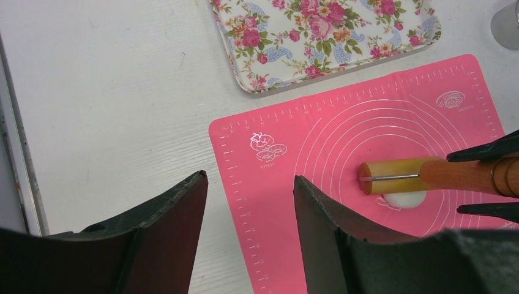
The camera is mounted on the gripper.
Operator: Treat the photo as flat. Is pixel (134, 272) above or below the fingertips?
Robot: Below.
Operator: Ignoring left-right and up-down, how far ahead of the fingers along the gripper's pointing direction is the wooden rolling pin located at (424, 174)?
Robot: 7.9 cm.
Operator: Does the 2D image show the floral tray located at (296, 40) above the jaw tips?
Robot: Yes.
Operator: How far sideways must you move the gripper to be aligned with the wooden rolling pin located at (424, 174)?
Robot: 18.2 cm right.
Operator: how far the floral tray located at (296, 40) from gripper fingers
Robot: 26.2 cm.
